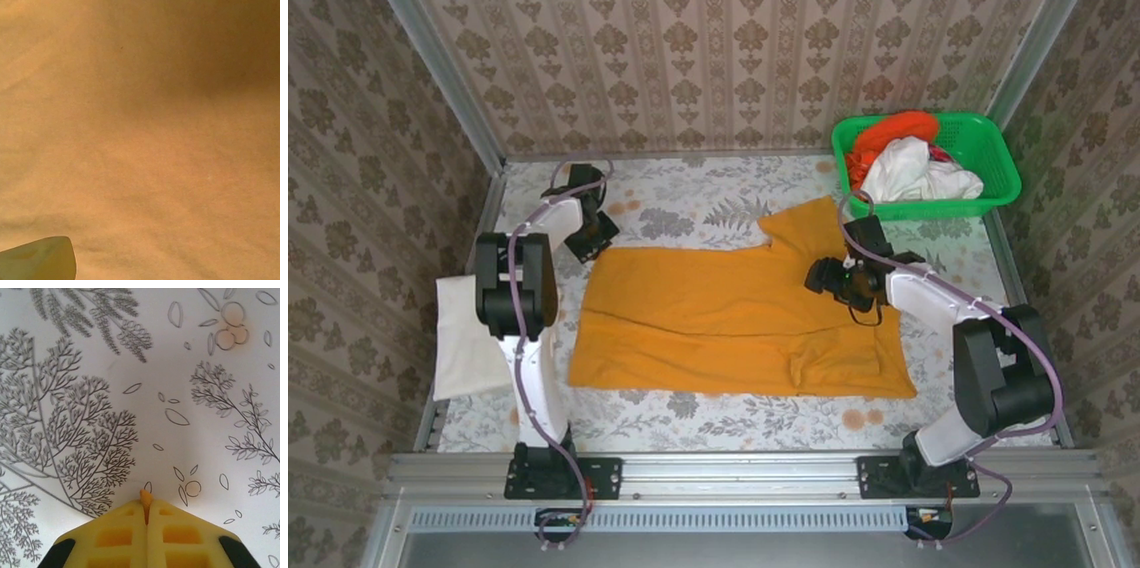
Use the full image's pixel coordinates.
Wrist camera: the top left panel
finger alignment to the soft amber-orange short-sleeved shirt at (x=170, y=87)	0.4 inches to the left; 0.9 inches up.
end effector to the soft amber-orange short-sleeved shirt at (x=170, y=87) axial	2.7 inches.
